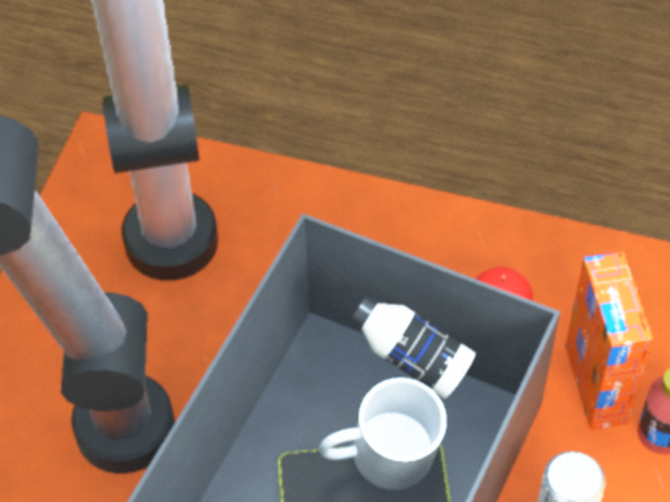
Am I right that the bottle at 669,412 is closer to the camera than the spot at 33,216, or not? Reply YES or NO.
Answer:
NO
Am I right that the can at 565,493 is closer to the camera than the spot at 240,254, or not? Reply YES or NO.
Answer:
YES
What's the distance from my viewpoint to the spot at 573,499, in cm? Leave out the unit.
Answer:
131
